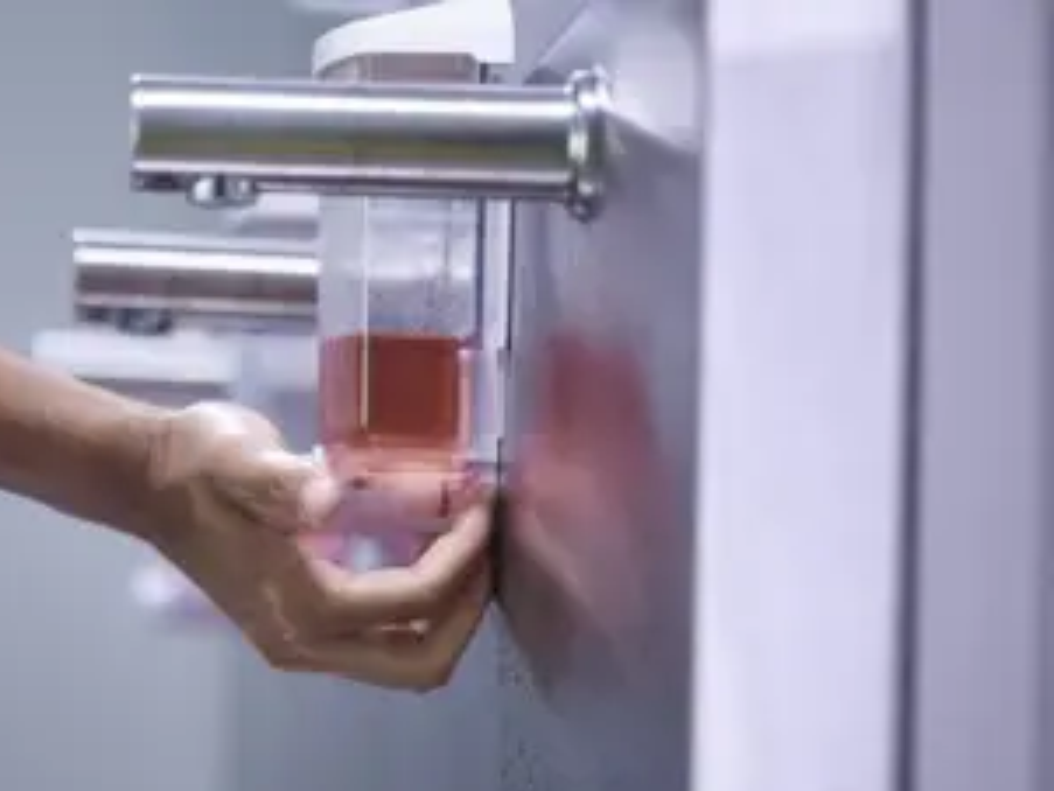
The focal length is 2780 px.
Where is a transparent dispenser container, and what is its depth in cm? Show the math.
Location: (400, 337)
Endpoints: (400, 201), (404, 474)
Apparent size = sqrt((404 - 400)**2 + (474 - 201)**2) = 273 px
True size ~ 12.6 cm
Distance = focal length * true size / apparent size = 2780 * 12.6 / 273 = 128.3 cm
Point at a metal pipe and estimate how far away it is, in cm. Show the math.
Location: (372, 138)
Endpoints: (134, 134), (600, 141)
Apparent size = sqrt((600 - 134)**2 + (141 - 134)**2) = 466 px
True size ~ 17.1 cm
Distance = focal length * true size / apparent size = 2780 * 17.1 / 466 = 102.0 cm
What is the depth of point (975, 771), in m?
0.87
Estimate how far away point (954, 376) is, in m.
0.87
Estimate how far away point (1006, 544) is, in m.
0.86
